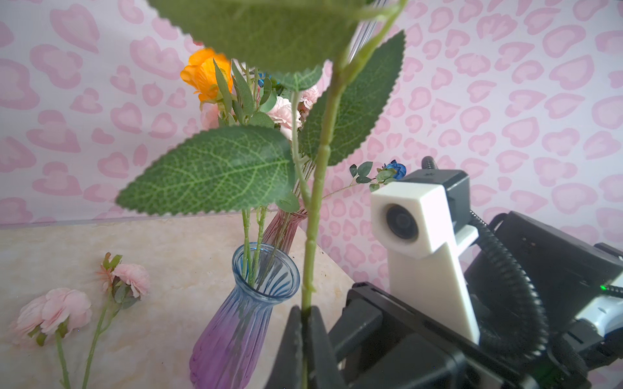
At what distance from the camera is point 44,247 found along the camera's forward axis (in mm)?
411

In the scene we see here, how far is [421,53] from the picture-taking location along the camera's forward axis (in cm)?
72.2

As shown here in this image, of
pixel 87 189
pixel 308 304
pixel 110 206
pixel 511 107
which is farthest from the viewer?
pixel 511 107

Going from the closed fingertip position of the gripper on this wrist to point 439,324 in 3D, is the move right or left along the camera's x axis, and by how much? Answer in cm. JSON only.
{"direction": "right", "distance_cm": 7.8}

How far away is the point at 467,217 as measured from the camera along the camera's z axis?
0.383 feet

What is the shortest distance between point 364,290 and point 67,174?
24.55 inches

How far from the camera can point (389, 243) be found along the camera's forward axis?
0.127 m

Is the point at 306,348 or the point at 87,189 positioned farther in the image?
the point at 87,189

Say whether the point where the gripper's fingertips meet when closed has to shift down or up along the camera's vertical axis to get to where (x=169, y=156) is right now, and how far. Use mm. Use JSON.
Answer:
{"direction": "up", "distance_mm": 62}

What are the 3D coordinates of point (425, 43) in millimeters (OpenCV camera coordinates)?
(403, -463, 714)

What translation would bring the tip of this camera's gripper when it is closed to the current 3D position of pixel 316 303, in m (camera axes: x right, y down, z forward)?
(0.038, 0.235, 0.518)

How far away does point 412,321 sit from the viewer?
12.3 centimetres

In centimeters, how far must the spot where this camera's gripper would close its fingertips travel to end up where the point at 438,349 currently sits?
6.8

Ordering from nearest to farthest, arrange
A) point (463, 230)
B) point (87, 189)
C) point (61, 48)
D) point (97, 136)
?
point (463, 230) → point (61, 48) → point (97, 136) → point (87, 189)

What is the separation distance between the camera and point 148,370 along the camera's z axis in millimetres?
333

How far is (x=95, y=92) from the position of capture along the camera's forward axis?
0.427 metres

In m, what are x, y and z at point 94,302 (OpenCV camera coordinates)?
(-0.359, 0.175, 0.375)

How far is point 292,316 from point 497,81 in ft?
2.736

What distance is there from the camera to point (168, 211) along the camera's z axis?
0.066m

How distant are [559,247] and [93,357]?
20.82 inches

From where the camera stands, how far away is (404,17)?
0.752m

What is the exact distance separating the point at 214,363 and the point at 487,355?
348 millimetres

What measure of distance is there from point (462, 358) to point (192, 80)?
37.6 centimetres

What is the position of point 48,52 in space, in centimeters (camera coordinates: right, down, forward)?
(-42.6, -22.4, 36.5)

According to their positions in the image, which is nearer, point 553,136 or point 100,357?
point 100,357

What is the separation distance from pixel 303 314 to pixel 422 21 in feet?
3.095

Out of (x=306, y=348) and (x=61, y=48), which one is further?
(x=61, y=48)
